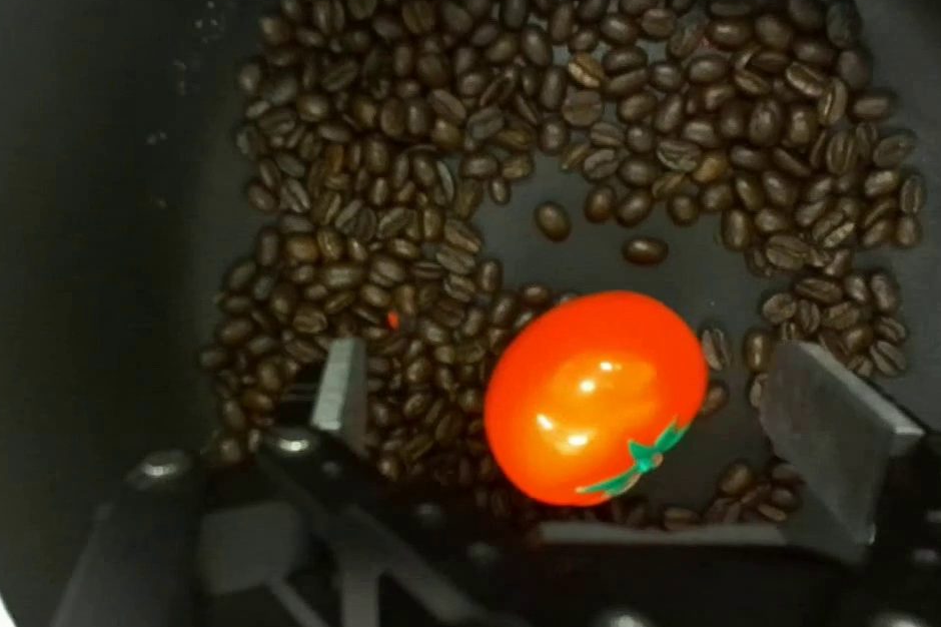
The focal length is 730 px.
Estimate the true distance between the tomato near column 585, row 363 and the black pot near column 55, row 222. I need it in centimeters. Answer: That's roughly 12.7 centimeters.
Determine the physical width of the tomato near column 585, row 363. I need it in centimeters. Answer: The tomato near column 585, row 363: about 5.9 centimeters.
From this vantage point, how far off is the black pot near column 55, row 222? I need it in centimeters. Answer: Looks like 16.8 centimeters.
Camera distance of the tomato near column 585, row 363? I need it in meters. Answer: It's roughly 0.175 meters from the lens.
